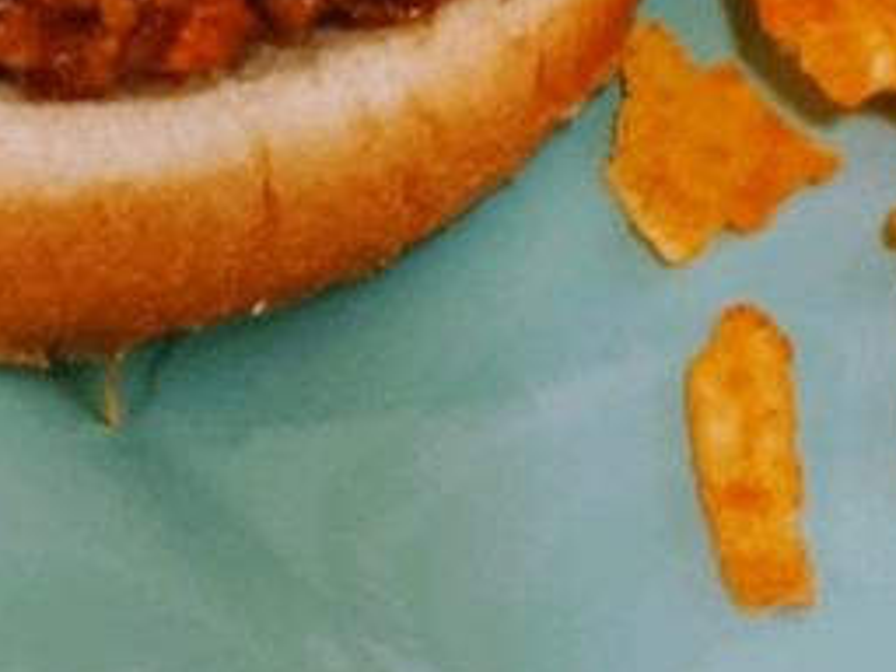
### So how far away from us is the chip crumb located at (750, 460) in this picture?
Somewhere near 0.246 m.

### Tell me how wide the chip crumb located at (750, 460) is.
Just about 0.008 m.

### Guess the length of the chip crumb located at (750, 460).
0.023 m, roughly.

